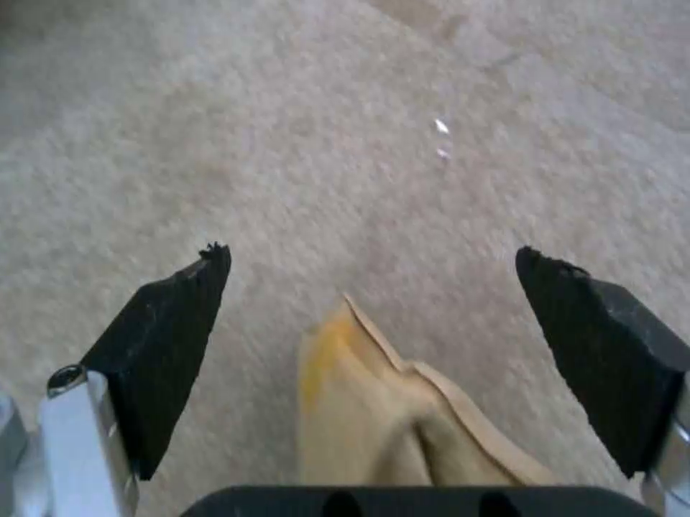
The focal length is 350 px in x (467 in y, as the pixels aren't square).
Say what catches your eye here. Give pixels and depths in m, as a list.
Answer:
- brown paper wad (389, 416): 0.140 m

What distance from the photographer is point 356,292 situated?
0.18 meters

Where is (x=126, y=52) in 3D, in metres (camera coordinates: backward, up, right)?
(-0.277, 0.125, -0.175)

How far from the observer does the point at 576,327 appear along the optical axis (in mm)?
94

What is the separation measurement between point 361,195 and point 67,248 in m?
0.16

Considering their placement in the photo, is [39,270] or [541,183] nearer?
[39,270]

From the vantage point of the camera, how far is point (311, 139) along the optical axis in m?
0.24

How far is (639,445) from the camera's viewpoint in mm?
75

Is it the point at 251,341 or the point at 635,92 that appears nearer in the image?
the point at 251,341

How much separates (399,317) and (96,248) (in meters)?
0.16

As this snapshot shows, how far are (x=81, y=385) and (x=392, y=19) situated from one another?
33.6 centimetres

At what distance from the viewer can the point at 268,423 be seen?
5.74 inches

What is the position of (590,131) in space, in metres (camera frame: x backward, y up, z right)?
(-0.258, 0.072, 0.182)

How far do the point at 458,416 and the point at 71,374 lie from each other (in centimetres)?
13.2

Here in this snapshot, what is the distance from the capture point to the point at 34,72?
0.844 ft

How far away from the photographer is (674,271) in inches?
7.77

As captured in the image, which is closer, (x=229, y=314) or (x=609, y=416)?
(x=609, y=416)

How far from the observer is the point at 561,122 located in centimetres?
26.2
